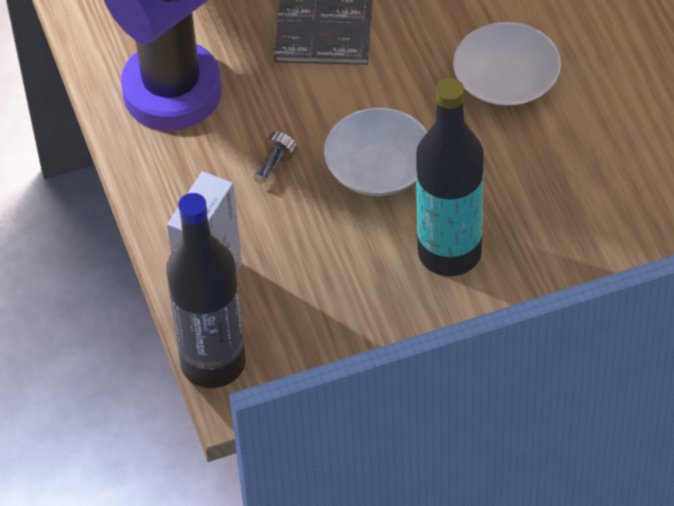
How far does the camera sit from the bolt located at (276, 153)? Use a full sentence. In camera coordinates, the bolt located at (276, 153) has a depth of 10.4 feet.
How far does the camera sit from the bowl located at (506, 63)? Use a full sentence. In camera coordinates, the bowl located at (506, 63) has a depth of 10.7 feet.
How far does the camera sit from point (523, 77)? Tell me briefly. In camera coordinates, point (523, 77) has a depth of 10.7 feet.
How far does the camera sit from the bottle located at (449, 188)? Use a full sentence. In camera coordinates, the bottle located at (449, 188) has a depth of 9.6 feet.
How far does the camera sit from point (457, 76)? Tell me briefly. In camera coordinates, point (457, 76) has a depth of 10.6 feet.
How far does the camera sit from point (347, 185)? Tell me briefly. In camera coordinates, point (347, 185) has a depth of 10.2 feet.
Say the depth of point (216, 426). Use a full sentence. As far as I can tell, point (216, 426) is 9.7 feet from the camera.
